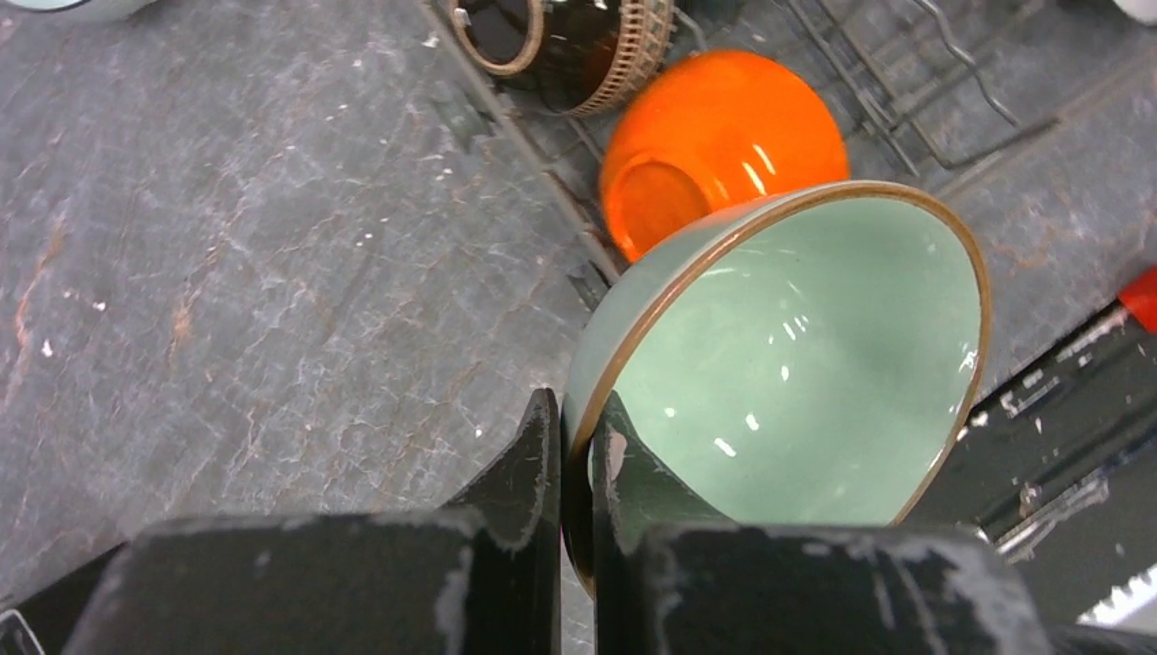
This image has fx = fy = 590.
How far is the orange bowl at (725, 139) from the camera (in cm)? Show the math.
Physical span ~ 9.4 cm
Edges: (600, 184), (819, 98)
Span in pixels = sqrt((819 - 600)**2 + (184 - 98)**2) = 235 px
Depth = focal length * physical span / span in pixels = 590 * 9.4 / 235 = 23.6 cm
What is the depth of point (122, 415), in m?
0.371
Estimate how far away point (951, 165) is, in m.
0.303
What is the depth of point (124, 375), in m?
0.369
